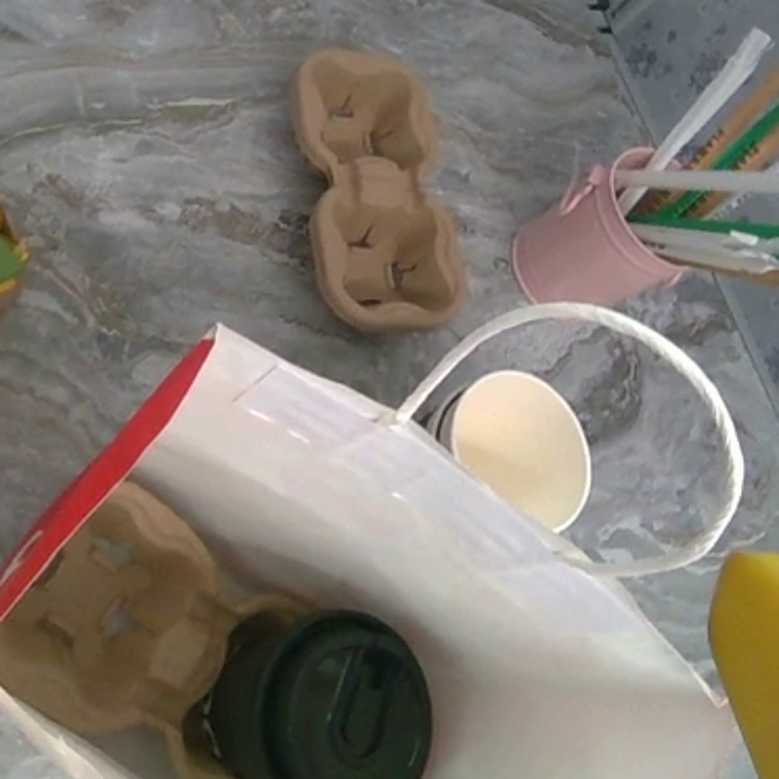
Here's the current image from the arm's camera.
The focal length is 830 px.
Suppose the brown pulp cup carrier at column 118, row 610 moved straight down the image without any sideways drift. Would it end up in the left half of the frame? Answer: yes
To grab the black-lidded cup at column 338, row 704 from the side while staying clear of the brown pulp cup carrier at column 118, row 610, approach from its left or right side, camera's view? Answer: right
